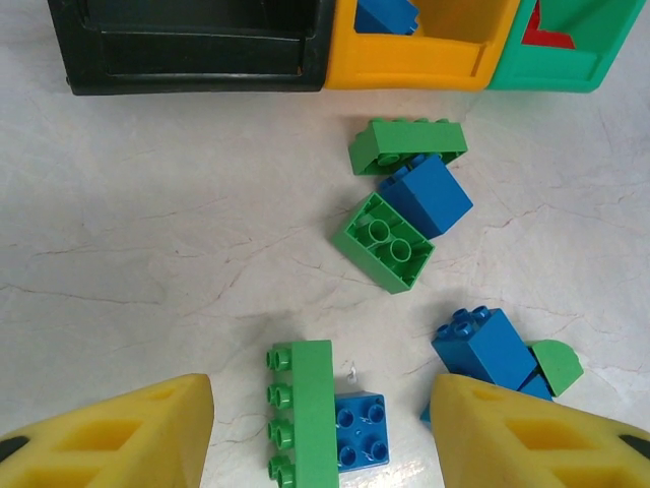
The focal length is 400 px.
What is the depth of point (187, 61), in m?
0.181
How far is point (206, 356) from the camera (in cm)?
18.8
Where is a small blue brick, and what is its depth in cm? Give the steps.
Pixel: (361, 432)
Endpoints: (360, 392), (364, 467)
Apparent span = √((364 − 360)² + (467 − 392)²) = 75 px
Real span ≈ 3.3 cm
Distance = focal length × real span / apparent span = 400 × 3.3 / 75 = 17.6 cm
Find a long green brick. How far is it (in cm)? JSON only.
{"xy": [305, 407], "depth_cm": 16.8}
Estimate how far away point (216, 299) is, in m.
0.196
